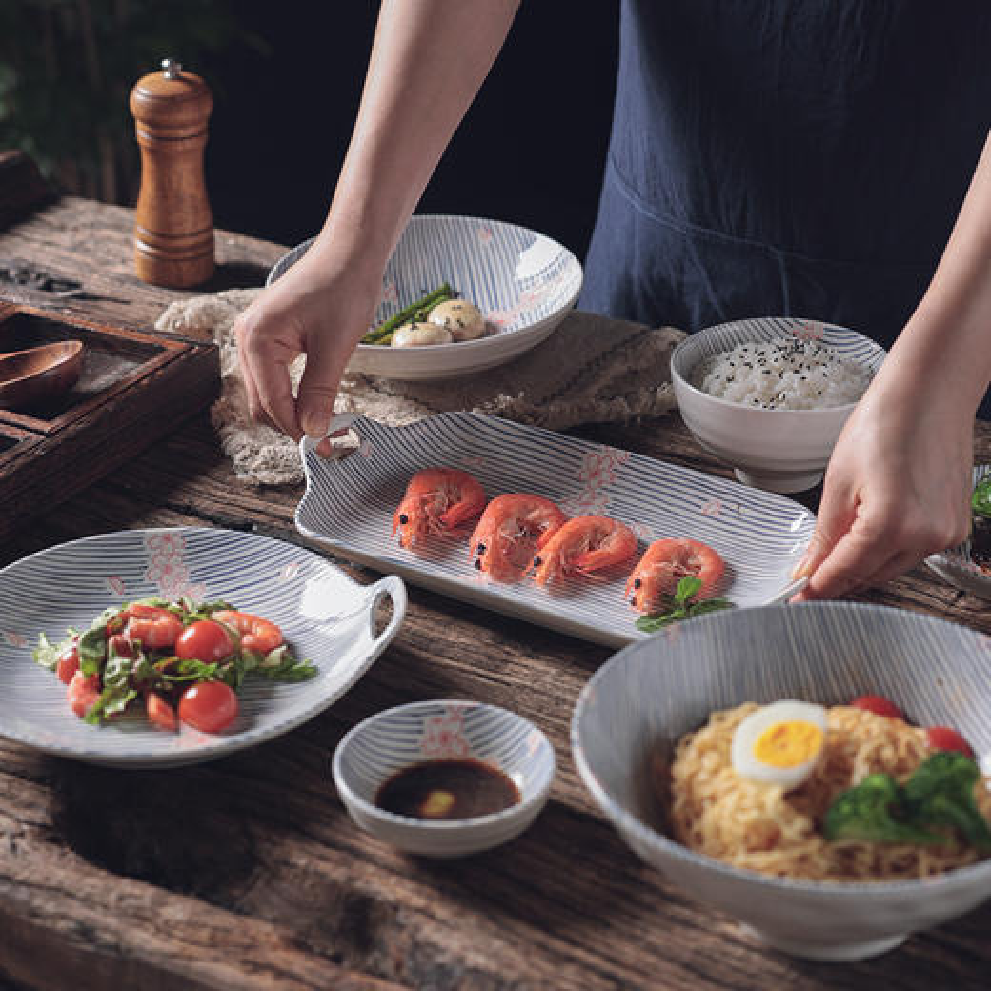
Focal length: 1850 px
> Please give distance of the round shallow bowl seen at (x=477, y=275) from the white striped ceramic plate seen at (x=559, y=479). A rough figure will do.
Approximately 0.3 m.
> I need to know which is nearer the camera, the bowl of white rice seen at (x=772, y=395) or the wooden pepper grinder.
It's the bowl of white rice.
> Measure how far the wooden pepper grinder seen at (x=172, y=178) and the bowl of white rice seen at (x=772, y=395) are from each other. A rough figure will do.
Best guess: 0.5 m.
